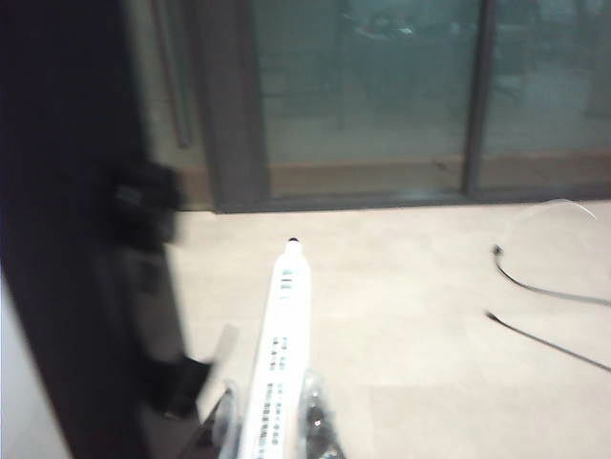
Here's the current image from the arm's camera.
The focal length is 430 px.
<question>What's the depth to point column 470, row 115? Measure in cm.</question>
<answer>208.1cm</answer>
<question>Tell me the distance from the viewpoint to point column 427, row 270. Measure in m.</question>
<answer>1.743m</answer>
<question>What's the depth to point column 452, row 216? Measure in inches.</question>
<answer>86.3in</answer>
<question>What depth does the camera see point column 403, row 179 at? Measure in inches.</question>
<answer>88.0in</answer>
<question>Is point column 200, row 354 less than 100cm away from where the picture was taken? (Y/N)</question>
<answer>N</answer>
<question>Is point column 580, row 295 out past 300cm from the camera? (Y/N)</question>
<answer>N</answer>
